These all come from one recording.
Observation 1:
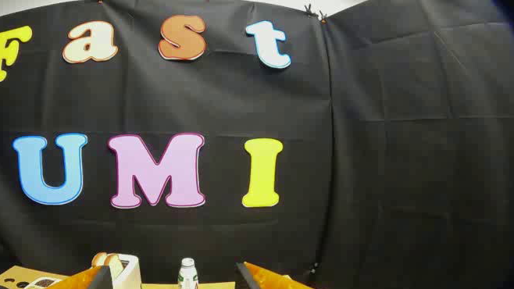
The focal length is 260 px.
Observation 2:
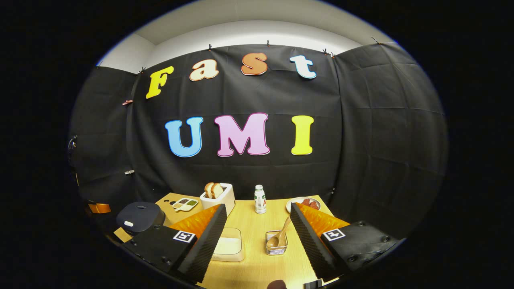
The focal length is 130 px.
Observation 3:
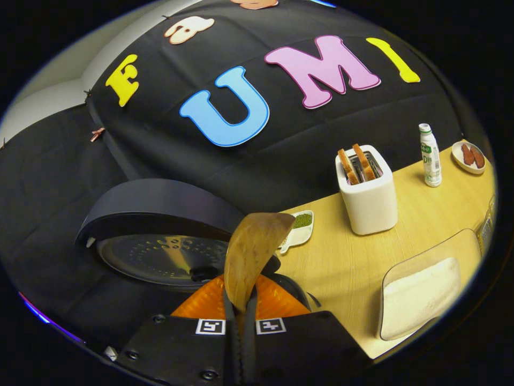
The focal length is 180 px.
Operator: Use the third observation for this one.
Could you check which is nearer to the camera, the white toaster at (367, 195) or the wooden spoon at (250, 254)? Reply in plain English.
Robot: Out of the white toaster at (367, 195) and the wooden spoon at (250, 254), closest to the camera is the wooden spoon.
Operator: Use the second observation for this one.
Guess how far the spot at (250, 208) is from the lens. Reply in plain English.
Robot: The depth of the spot at (250, 208) is 67cm.
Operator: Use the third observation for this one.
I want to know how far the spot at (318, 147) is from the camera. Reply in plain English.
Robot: The distance from the camera to the spot at (318, 147) is 58cm.
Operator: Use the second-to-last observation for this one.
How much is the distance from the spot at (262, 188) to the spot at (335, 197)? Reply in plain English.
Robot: The 3D distance between the spot at (262, 188) and the spot at (335, 197) comes to 73cm.
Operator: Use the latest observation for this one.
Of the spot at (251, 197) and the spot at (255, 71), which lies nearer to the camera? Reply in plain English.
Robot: Looking at the spot at (251, 197) and the spot at (255, 71), the camera sits closer to the spot at (255, 71).
